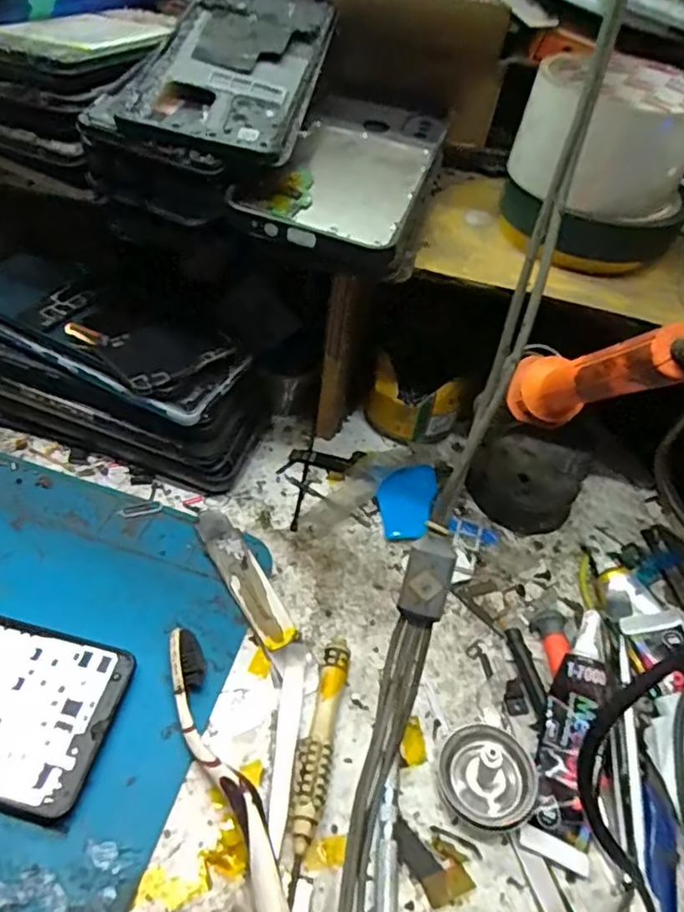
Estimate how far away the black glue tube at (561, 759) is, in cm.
28.4
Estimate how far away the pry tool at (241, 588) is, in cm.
34.4
